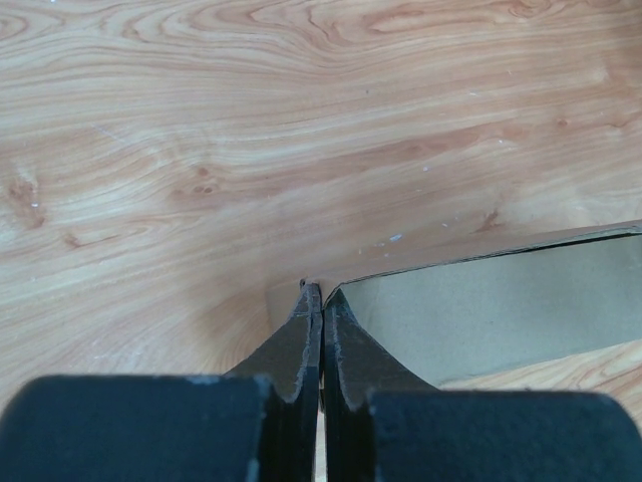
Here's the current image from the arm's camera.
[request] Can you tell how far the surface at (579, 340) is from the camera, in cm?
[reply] 19.3
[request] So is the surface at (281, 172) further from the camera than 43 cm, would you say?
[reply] No.
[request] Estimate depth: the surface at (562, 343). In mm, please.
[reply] 191
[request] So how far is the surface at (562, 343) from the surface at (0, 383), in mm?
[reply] 264
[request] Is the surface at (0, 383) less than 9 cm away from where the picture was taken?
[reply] No.
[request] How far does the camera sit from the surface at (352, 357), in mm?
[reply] 87
